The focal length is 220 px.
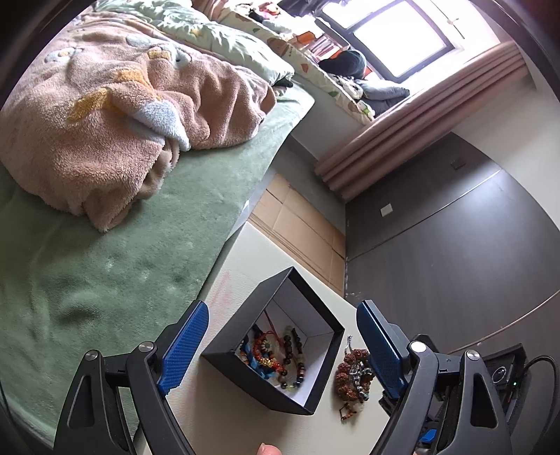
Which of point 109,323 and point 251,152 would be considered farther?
point 251,152

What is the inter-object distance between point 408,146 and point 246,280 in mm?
1593

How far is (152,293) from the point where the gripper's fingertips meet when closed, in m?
0.122

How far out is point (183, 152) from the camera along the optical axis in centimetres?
26.3

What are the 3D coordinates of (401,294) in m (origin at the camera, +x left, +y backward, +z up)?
(-0.554, -0.870, -0.236)

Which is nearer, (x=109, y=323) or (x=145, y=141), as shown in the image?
(x=109, y=323)

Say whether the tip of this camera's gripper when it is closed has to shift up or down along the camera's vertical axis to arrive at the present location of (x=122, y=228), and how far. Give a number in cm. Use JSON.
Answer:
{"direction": "up", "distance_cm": 5.0}

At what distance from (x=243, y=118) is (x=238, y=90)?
5.8 centimetres

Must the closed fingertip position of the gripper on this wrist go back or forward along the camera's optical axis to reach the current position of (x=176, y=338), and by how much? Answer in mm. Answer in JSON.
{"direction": "back", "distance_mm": 54}

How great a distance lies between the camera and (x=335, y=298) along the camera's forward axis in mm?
350

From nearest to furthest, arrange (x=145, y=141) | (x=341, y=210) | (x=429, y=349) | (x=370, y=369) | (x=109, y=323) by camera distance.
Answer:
(x=429, y=349), (x=109, y=323), (x=145, y=141), (x=370, y=369), (x=341, y=210)

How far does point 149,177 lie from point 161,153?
0.103 ft

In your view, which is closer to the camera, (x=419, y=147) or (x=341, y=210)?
(x=419, y=147)

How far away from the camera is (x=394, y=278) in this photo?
3.158ft

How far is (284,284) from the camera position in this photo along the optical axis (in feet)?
0.778

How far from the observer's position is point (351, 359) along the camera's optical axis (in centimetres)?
27.5

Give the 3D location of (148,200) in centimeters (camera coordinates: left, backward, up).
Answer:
(14.5, -20.0, 4.8)

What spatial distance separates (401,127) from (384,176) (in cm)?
45.0

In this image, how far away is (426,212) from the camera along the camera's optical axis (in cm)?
101.2

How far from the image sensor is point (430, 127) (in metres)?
1.112

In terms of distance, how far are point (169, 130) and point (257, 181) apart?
0.659 ft

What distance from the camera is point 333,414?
8.96 inches

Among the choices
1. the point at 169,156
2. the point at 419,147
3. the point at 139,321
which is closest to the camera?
the point at 139,321

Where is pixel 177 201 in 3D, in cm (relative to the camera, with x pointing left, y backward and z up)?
(12.1, -22.6, 4.9)

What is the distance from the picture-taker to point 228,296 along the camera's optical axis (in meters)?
0.221

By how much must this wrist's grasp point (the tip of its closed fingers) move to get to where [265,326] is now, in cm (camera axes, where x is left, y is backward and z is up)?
(1.8, -10.1, -5.8)

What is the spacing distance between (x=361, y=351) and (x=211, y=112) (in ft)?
1.468
